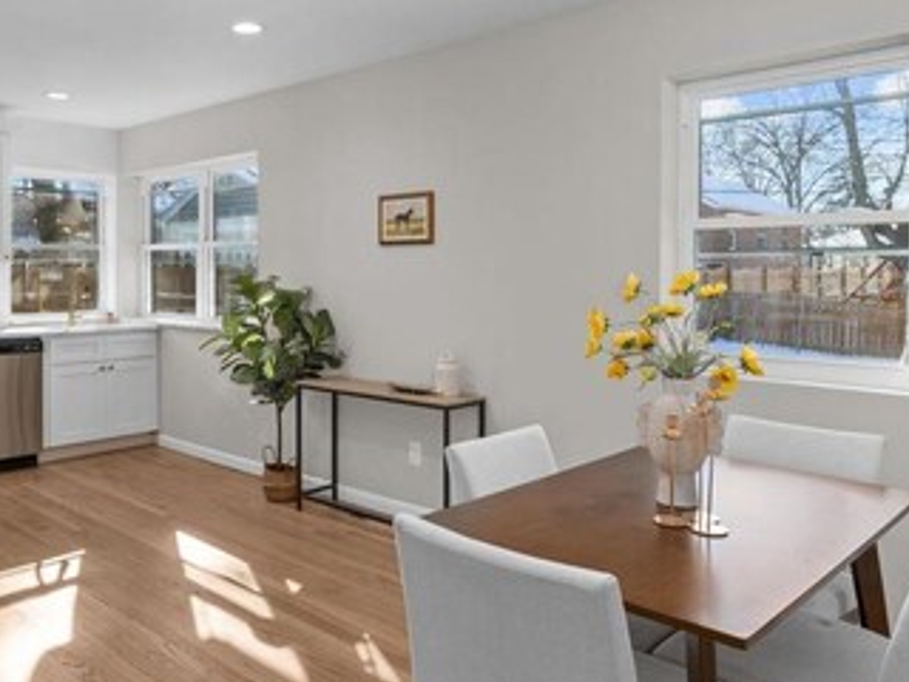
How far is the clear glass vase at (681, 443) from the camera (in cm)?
187.4
